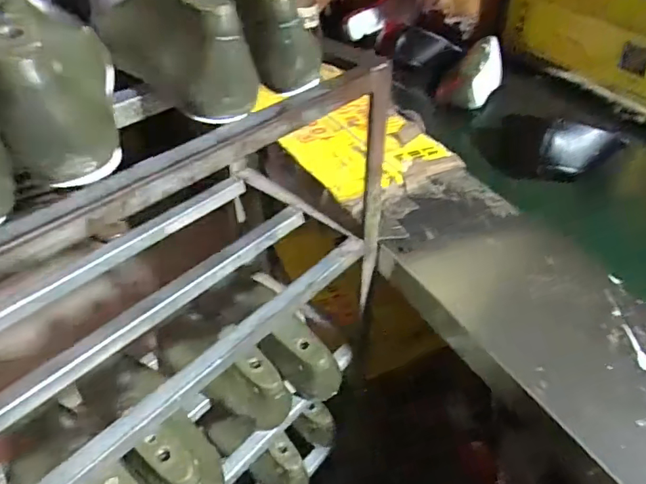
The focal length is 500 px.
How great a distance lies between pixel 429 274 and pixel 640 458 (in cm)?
28.5

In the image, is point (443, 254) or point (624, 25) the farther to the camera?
point (624, 25)

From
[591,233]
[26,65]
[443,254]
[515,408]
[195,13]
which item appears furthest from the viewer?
[591,233]

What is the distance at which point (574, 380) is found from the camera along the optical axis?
0.464m

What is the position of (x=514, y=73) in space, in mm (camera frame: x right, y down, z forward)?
(470, -414, 1191)

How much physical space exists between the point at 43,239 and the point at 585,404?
1.505ft

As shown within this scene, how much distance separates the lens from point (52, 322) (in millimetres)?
1474

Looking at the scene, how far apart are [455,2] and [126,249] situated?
921mm

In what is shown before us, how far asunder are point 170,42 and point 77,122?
97 mm

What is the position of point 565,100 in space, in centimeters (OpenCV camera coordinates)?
(53.1, -30.9, 105.1)

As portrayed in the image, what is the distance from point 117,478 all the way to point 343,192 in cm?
42.2

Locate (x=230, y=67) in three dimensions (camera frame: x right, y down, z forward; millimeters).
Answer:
(-65, -126, 373)

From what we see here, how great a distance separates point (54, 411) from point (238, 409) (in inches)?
8.31

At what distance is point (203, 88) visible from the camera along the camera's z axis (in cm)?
37.6

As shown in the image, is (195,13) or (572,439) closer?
(195,13)

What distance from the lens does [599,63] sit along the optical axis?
38.62 inches

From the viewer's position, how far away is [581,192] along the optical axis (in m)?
1.061

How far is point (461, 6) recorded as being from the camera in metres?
1.136

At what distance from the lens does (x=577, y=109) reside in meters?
1.024

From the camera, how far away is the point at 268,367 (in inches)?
24.46

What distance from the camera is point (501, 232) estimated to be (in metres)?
0.615

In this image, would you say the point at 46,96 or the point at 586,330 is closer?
the point at 46,96

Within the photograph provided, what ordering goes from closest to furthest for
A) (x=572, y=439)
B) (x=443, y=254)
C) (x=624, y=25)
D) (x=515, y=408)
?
(x=572, y=439)
(x=515, y=408)
(x=443, y=254)
(x=624, y=25)
